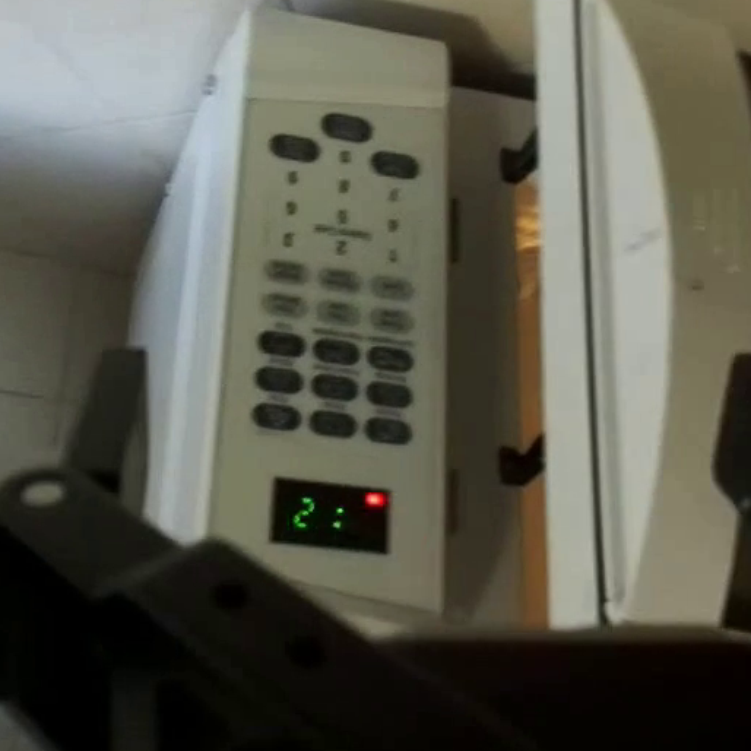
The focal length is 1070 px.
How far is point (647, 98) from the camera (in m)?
0.30
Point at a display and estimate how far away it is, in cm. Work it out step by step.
Position in the image: (326, 516)
Edges: (272, 509), (387, 521)
Size in pixels = √((387 − 272)² + (521 − 509)²) = 116 px
Real size ≈ 3.9 cm
Depth = focal length × real size ÷ size in pixels = 1070 × 3.9 ÷ 116 = 36.0 cm
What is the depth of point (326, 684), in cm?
8.1
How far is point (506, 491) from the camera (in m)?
0.36
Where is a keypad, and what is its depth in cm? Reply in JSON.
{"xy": [332, 384], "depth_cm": 36.1}
